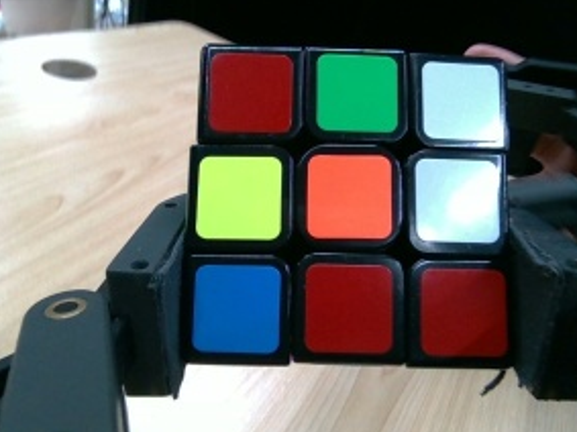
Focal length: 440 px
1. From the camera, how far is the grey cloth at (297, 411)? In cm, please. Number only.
Not in this picture
